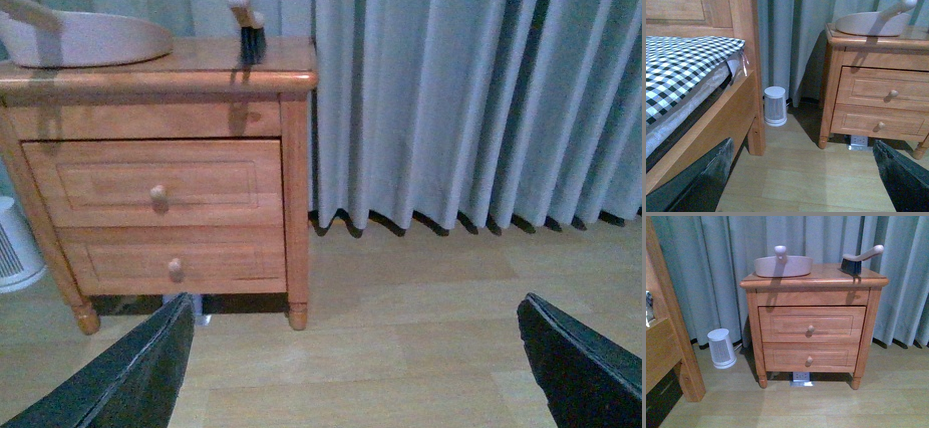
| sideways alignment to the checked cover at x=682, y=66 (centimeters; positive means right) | -18.5 |
